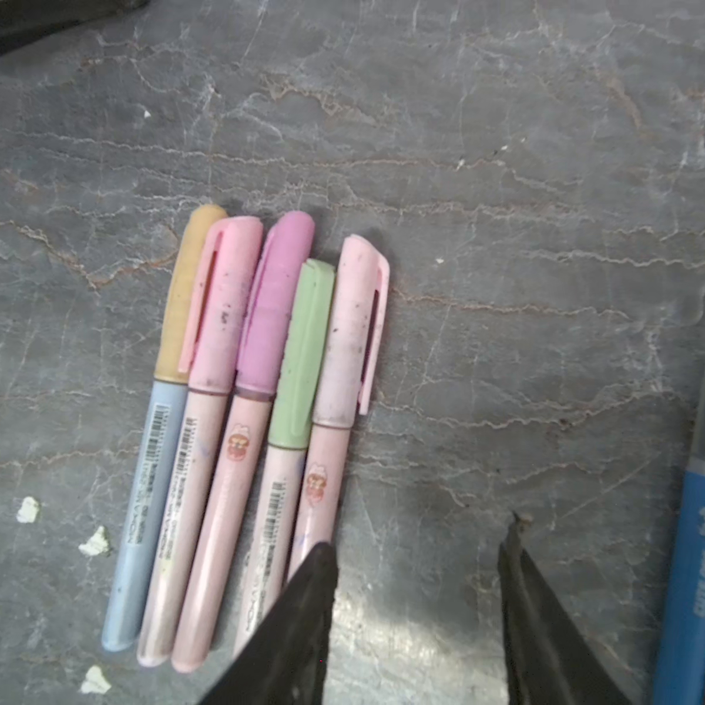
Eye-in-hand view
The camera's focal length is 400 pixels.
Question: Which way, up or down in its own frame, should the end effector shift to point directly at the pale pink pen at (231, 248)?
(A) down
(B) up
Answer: (B)

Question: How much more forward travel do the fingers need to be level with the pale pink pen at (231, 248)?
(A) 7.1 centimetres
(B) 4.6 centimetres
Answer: (A)

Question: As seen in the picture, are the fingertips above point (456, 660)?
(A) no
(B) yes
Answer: (B)

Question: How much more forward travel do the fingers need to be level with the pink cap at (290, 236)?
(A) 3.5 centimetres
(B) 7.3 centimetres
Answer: (B)

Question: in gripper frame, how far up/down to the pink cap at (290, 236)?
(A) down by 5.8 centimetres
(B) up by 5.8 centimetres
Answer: (B)

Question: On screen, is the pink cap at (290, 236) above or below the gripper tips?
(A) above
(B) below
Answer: (A)

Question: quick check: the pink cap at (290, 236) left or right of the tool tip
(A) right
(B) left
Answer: (B)

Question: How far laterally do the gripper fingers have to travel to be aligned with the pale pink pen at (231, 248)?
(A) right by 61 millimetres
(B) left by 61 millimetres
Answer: (B)

